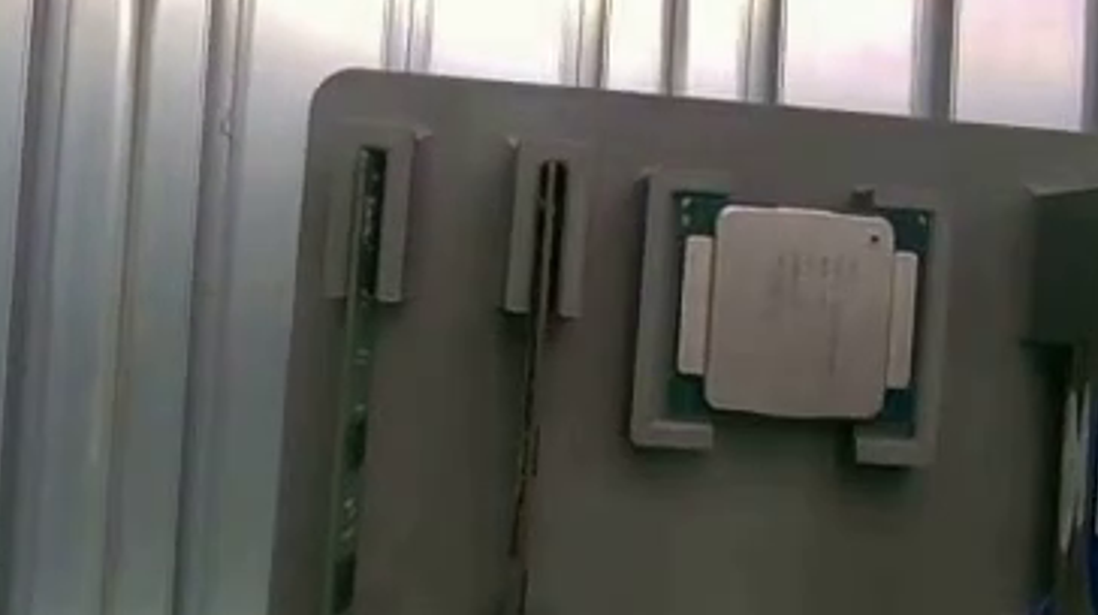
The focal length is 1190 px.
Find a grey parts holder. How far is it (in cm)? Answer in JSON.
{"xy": [821, 592], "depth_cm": 25.7}
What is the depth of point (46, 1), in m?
0.27
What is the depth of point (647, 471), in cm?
25.6
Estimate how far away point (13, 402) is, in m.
0.26
